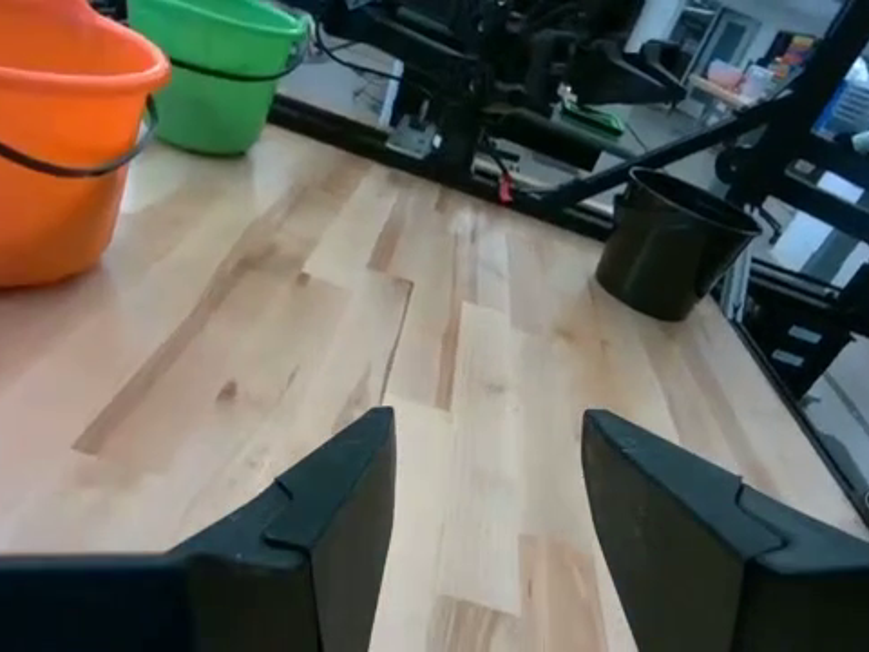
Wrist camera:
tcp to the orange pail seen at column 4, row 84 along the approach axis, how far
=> ~6.7 inches
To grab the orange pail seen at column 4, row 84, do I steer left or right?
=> left
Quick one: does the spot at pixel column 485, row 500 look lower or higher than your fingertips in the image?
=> lower
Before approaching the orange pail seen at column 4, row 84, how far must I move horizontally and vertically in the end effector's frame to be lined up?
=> left by 7.6 inches, up by 2.8 inches
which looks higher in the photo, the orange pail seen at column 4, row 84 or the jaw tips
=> the orange pail seen at column 4, row 84
